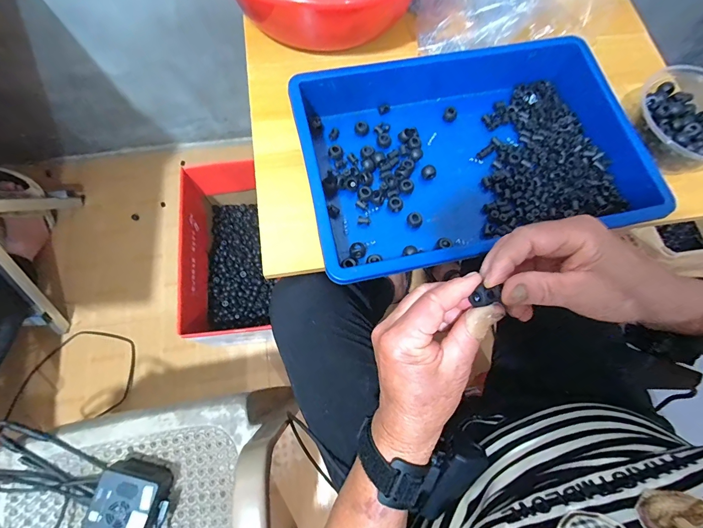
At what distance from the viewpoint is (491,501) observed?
0.859 feet

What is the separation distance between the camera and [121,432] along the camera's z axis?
49.3 centimetres

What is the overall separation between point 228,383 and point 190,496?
348mm

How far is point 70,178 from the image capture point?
3.142 ft

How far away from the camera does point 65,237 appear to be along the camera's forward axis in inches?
35.17

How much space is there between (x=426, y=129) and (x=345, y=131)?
0.10m

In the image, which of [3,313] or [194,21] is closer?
[194,21]

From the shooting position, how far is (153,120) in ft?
3.02

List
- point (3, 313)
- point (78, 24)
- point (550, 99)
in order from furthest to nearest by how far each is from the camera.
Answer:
point (3, 313)
point (78, 24)
point (550, 99)

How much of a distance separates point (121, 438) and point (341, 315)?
0.39 m

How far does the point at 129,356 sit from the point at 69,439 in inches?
14.26

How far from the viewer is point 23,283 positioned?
71.6cm

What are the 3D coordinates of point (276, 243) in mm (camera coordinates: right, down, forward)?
(-86, -24, 386)

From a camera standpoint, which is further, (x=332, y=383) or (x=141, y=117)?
(x=141, y=117)

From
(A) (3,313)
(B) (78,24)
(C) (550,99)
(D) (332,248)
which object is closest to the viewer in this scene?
(D) (332,248)

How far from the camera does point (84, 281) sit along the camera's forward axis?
873 mm

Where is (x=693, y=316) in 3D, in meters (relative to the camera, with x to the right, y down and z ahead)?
(0.226, 0.035, 0.222)

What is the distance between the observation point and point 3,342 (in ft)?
2.34

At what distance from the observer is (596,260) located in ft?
0.72

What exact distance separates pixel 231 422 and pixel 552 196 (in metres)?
0.52

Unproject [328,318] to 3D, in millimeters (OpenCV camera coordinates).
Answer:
(-25, 60, 375)

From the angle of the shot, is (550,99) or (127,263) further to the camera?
(127,263)

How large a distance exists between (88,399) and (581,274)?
993 mm
